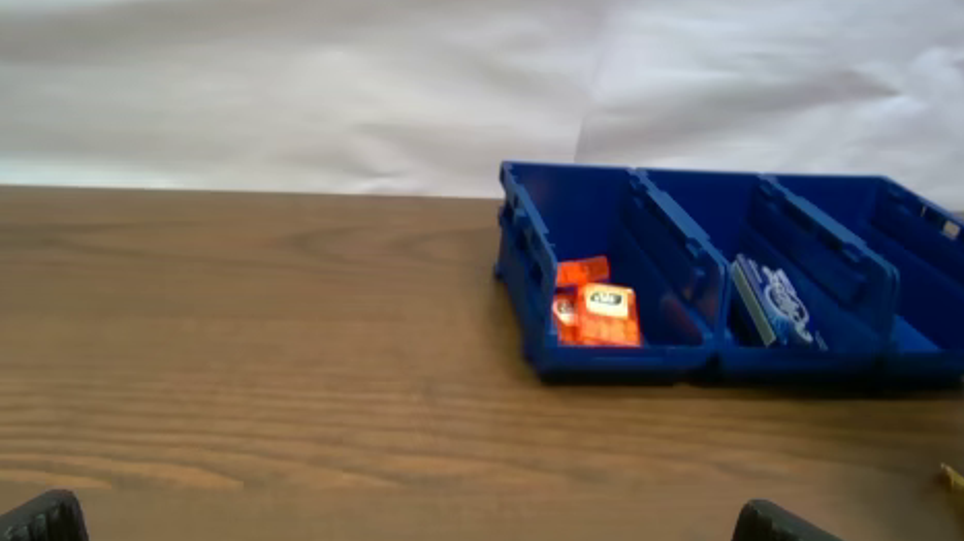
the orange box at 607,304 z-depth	413 mm
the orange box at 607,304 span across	35 mm
